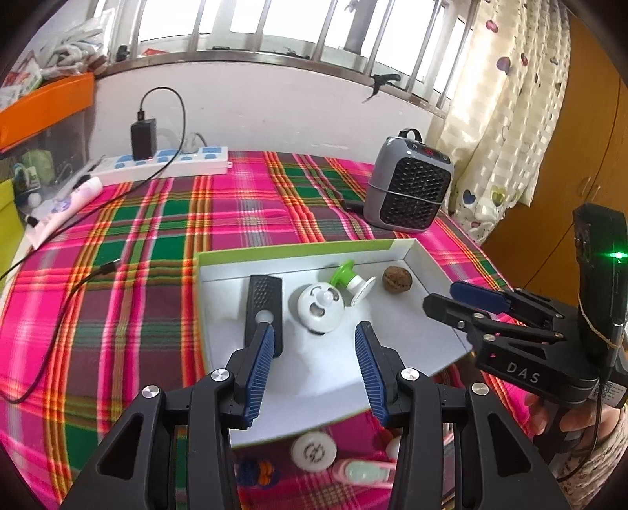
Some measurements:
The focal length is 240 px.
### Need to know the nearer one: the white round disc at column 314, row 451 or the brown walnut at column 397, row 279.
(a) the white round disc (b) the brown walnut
a

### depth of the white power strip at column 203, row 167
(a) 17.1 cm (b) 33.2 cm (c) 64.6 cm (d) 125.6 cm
b

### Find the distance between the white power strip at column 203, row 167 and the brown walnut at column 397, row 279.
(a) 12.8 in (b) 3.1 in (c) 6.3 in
a

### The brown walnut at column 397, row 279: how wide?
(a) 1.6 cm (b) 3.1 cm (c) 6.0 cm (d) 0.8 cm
b

